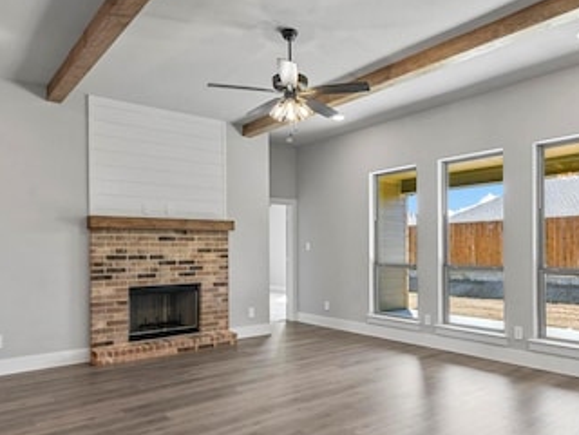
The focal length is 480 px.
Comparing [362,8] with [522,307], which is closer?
[362,8]

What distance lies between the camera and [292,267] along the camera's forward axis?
776 cm

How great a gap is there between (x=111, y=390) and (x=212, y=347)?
1.79 meters

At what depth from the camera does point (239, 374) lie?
454cm

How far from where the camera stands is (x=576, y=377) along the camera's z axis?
13.4 feet

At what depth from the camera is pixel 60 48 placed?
13.8 feet

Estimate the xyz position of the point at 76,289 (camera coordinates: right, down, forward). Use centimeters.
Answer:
(-220, 77, 525)

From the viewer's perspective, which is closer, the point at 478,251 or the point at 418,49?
the point at 418,49

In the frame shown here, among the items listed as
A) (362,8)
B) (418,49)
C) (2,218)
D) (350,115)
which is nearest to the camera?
(362,8)

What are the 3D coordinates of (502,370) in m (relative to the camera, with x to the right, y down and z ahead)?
(2.05, 1.47, 4.40)

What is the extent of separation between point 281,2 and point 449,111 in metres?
2.94

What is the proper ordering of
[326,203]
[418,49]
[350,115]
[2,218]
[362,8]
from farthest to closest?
[326,203], [350,115], [2,218], [418,49], [362,8]

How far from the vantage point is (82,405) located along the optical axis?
12.4 ft

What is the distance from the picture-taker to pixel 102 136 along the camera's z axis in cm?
548

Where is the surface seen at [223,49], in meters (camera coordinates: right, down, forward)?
(-0.51, -1.34, 4.07)

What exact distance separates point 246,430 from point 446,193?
3765mm

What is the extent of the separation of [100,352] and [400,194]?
13.5 feet

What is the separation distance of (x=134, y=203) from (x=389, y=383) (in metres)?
3.44

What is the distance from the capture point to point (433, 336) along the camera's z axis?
554 centimetres

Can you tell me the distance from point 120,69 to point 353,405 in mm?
3551

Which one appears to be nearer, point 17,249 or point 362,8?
point 362,8

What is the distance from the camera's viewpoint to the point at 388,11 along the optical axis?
3.37 meters

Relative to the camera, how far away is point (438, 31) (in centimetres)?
368
